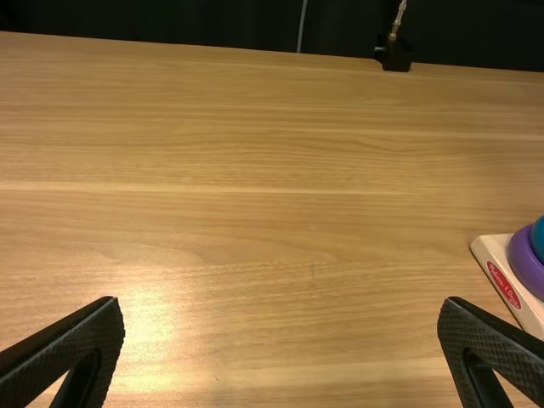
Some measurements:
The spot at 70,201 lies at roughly 11 inches from the camera.
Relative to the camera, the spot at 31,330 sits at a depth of 8 inches.
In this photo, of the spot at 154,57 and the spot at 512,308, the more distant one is the spot at 154,57.
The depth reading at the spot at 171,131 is 14 inches.
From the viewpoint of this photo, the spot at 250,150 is 14 inches away.
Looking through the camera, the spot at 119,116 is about 15 inches away.
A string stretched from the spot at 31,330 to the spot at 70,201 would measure 4 inches.
